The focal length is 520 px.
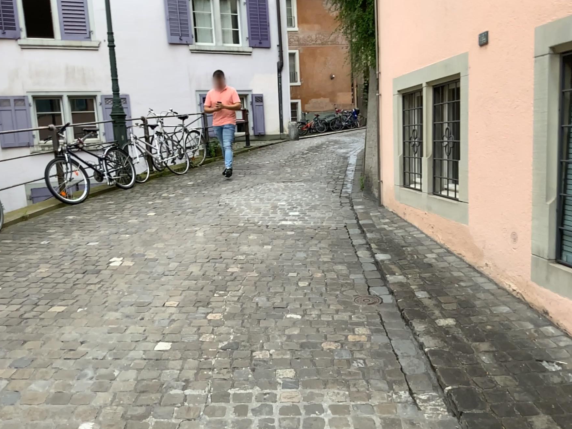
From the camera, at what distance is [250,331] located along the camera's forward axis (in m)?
2.99

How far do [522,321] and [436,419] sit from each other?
3.30ft

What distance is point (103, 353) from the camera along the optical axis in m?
2.73

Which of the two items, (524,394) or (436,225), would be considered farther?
(436,225)

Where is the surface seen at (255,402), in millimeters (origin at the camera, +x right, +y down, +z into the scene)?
(-136, 829, 2307)

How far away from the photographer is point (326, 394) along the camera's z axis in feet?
7.77

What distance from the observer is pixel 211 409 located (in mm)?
2255

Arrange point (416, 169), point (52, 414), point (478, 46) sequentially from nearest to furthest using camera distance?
point (52, 414)
point (478, 46)
point (416, 169)

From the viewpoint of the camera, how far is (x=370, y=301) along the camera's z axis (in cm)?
335

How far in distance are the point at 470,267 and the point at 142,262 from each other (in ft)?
8.31

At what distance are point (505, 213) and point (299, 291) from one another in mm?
1413

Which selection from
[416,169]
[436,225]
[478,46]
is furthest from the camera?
[416,169]

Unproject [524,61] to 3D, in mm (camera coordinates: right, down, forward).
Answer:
(1358, -869, 2967)

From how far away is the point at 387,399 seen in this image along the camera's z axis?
2333 mm

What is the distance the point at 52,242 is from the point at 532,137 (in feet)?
13.4

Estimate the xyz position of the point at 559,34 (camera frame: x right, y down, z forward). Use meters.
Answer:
(1.37, -0.90, 2.62)

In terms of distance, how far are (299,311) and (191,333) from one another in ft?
2.25

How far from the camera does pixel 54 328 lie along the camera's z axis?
3.00 metres

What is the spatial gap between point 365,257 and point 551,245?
160 centimetres

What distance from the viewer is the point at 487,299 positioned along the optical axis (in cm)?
317

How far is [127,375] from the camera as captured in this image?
8.26 ft

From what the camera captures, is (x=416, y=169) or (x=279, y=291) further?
(x=416, y=169)
